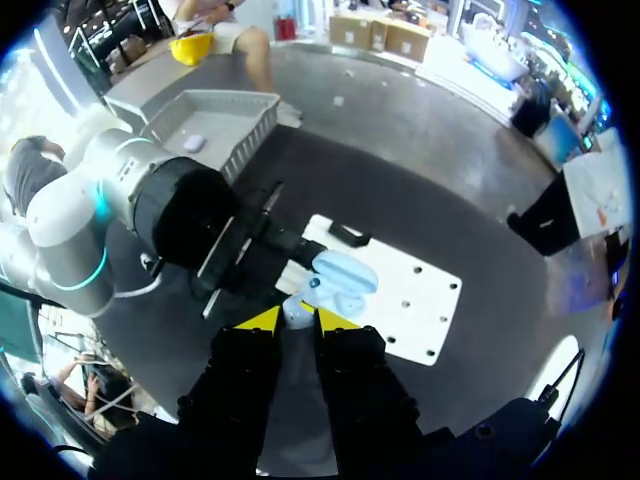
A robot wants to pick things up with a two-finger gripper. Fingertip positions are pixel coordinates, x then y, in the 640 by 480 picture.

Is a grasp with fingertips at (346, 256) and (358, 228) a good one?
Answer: Yes

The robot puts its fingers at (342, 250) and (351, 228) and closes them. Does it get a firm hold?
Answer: Yes

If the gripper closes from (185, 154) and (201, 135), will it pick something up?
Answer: Yes

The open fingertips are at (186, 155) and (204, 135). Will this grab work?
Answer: Yes

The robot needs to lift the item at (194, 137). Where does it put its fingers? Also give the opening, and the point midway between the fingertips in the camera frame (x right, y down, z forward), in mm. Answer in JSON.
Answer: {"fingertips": [[183, 153], [208, 136]], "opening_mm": 75, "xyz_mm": [-271, -214, 430]}

